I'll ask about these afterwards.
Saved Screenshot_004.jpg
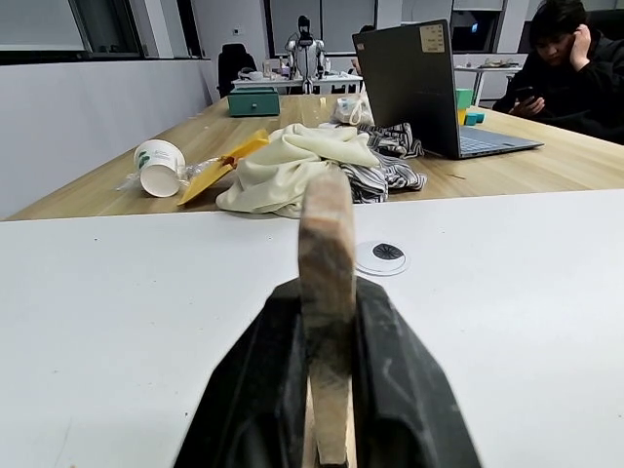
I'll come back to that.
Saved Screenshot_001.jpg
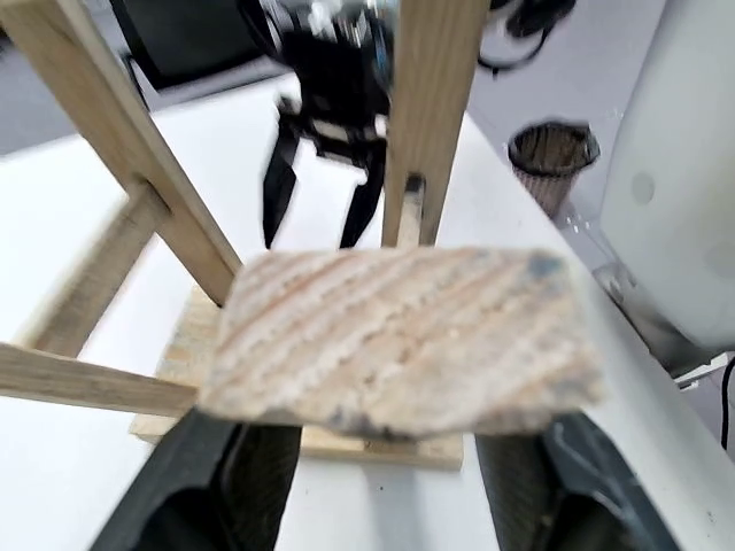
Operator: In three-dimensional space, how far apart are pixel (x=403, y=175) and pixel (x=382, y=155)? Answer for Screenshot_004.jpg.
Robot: approximately 0.126 m
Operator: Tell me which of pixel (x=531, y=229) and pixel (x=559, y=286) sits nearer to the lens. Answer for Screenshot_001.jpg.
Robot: pixel (x=559, y=286)
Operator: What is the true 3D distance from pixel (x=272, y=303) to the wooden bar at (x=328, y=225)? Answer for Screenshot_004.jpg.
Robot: approximately 0.025 m
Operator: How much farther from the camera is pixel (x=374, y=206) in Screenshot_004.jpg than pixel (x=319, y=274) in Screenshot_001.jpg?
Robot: 0.234 m
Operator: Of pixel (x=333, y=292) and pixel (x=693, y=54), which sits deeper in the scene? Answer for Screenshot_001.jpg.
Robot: pixel (x=693, y=54)
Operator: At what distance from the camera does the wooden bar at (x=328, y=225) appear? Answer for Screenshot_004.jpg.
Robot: approximately 0.060 m
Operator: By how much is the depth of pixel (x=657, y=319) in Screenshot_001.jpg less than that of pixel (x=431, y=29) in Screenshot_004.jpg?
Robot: 0.164 m
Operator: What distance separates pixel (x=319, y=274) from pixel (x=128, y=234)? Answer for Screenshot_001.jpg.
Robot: approximately 0.143 m
